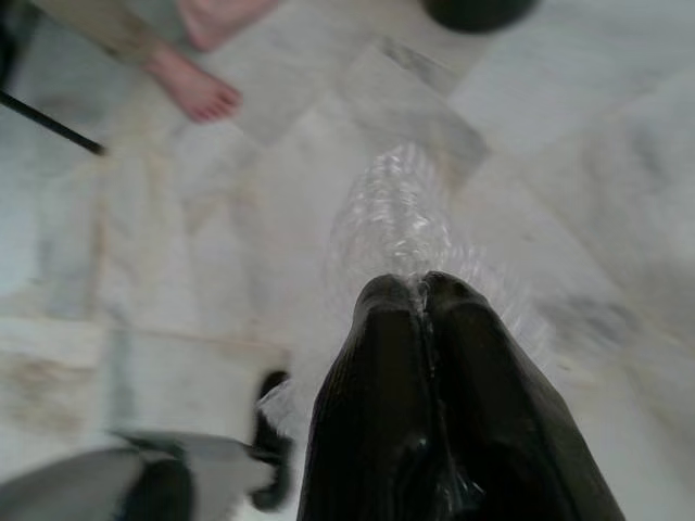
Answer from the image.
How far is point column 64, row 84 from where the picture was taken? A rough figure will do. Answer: Estimated at 40 in.
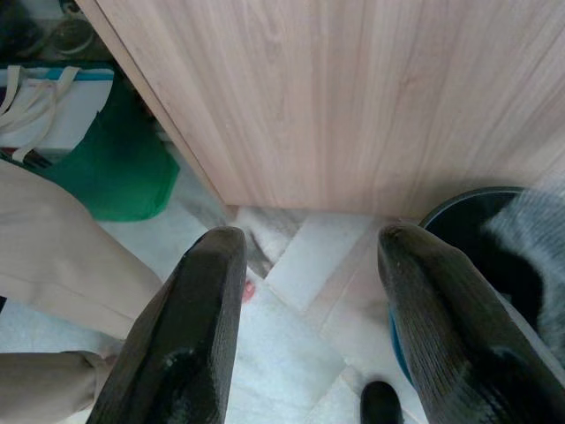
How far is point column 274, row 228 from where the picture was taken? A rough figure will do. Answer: Estimated at 32 in.
